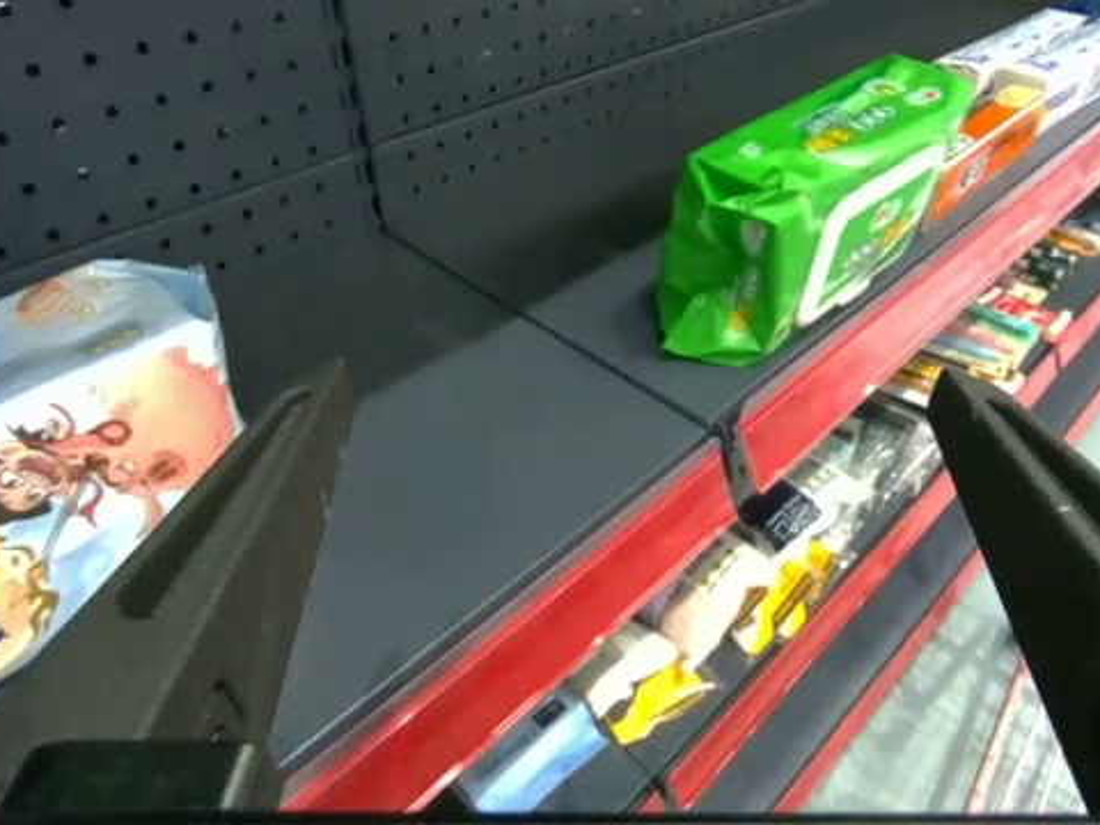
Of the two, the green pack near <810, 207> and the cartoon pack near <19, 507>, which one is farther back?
I think the green pack.

